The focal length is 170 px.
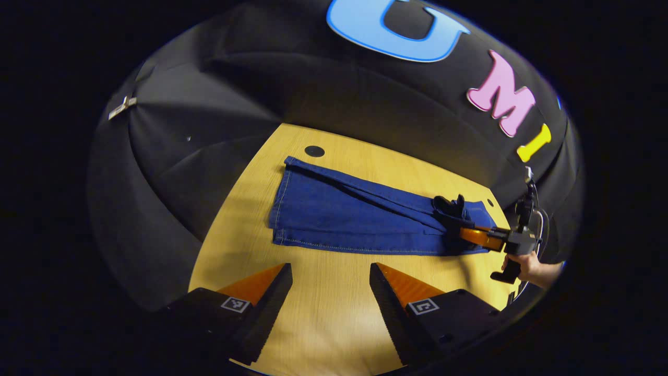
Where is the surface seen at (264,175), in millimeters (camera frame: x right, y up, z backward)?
(-148, 39, -334)

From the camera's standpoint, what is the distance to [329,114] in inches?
16.83

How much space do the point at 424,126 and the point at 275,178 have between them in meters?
0.42

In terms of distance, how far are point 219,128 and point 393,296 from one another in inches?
22.09

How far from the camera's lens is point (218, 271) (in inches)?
7.02

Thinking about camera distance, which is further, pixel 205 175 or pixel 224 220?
pixel 205 175

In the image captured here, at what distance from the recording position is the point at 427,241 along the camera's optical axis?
318 millimetres

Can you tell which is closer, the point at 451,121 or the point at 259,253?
the point at 259,253

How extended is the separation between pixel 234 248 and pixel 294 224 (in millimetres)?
113

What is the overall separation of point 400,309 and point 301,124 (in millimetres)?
540

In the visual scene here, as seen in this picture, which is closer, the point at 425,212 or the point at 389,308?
the point at 389,308

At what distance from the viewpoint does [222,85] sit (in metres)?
0.29

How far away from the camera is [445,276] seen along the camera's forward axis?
0.27m

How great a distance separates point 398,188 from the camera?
411mm

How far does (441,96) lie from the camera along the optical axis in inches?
11.34

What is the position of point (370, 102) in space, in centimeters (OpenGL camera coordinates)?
(9.4, 25.8, -36.3)

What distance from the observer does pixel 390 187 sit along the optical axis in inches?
15.13

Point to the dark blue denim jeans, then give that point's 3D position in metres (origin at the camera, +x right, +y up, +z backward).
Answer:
(344, 219), at (0.020, -0.059, -0.299)
